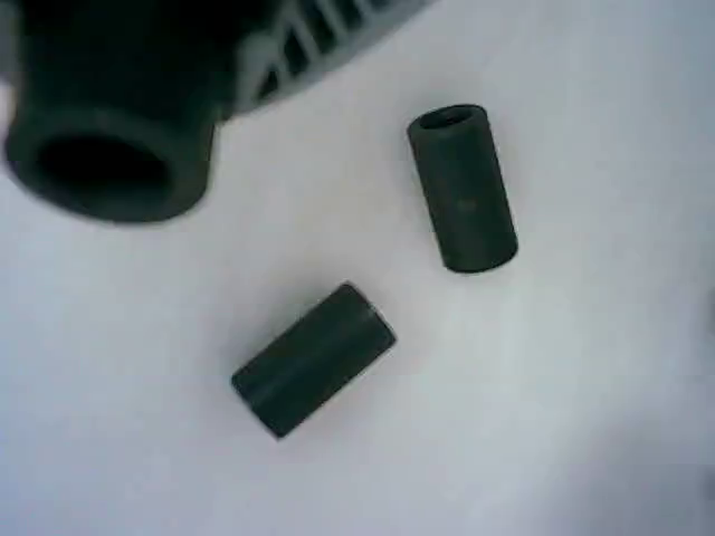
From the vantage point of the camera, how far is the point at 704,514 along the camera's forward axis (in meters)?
0.19

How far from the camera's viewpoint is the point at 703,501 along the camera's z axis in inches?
7.45

